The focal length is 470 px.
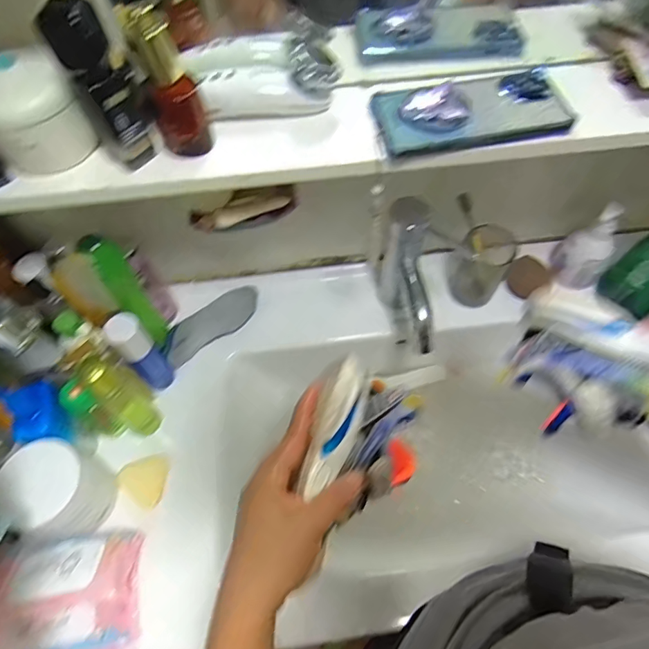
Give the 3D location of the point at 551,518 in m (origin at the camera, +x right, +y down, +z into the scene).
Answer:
(0.293, 0.250, 0.604)

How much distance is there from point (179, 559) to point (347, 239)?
0.490 meters

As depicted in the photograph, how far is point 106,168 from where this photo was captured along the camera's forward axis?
1.301 ft

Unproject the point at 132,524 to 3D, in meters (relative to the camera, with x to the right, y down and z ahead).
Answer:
(-0.224, 0.234, 0.547)

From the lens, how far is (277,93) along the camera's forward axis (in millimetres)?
403

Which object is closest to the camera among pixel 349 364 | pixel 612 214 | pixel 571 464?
pixel 349 364

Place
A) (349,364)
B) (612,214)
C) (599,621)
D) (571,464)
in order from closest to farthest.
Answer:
(599,621) → (349,364) → (612,214) → (571,464)

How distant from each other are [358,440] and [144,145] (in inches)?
11.98

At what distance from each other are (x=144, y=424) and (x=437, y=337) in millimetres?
431

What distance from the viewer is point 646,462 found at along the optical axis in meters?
0.608

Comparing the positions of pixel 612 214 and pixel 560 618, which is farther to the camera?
pixel 612 214

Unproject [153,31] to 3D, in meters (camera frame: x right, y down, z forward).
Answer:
(-0.120, -0.206, 0.330)

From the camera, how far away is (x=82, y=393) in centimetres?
52.6

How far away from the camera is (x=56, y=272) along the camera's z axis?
0.494 metres

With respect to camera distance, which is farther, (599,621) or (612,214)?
(612,214)

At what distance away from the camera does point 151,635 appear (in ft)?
1.615

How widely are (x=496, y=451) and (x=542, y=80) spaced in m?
0.493

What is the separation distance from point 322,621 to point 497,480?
31.2cm

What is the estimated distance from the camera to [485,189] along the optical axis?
2.514 ft

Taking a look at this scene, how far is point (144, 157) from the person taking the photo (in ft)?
1.328

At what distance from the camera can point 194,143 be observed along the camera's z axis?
0.399 m

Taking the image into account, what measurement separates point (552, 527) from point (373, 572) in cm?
23.7

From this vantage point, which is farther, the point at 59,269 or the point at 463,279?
the point at 463,279
